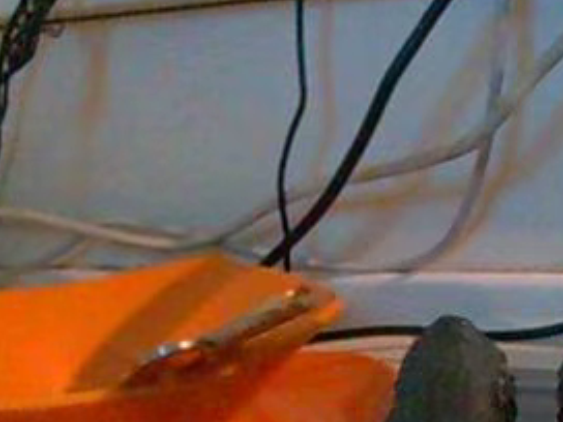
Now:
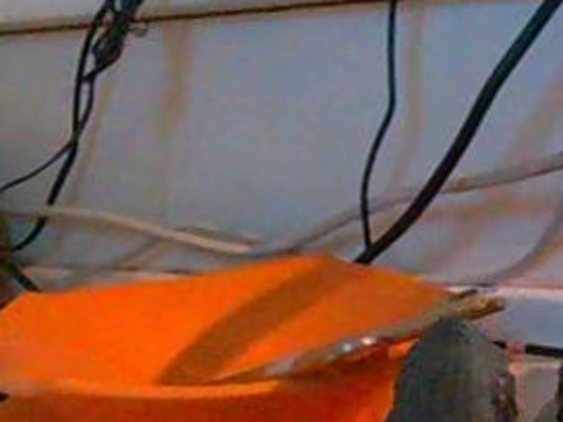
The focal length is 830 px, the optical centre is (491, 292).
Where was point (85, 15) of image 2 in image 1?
[1, 17]
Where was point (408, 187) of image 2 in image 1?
[322, 177]
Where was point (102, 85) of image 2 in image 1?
[18, 86]
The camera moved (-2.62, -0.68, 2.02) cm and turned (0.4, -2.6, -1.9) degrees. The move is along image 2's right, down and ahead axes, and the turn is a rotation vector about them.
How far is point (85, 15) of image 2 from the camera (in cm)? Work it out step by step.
Match in image 1: (1, 17)
Lens distortion: too large to triangulate
Depth ≈ 50.3 cm
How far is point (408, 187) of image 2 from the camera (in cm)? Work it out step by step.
Match in image 1: (322, 177)
Lens distortion: small
Without the rotation = (322, 177) rotated by (-0.4, 2.6, 1.9) degrees = (365, 179)
Parallax in x = 365 − 408 = -43 px
Pixels from centre = 365 − 491 = -126 px
Depth = (focal length × move right − pixels from centre × move ahead) ÷ parallax = (830 × (-2.62) − (-126) × 2.02) ÷ (-43) = (-2174.6 − (-254.52)) ÷ (-43) = -1920.08 ÷ (-43) = 44.7 cm
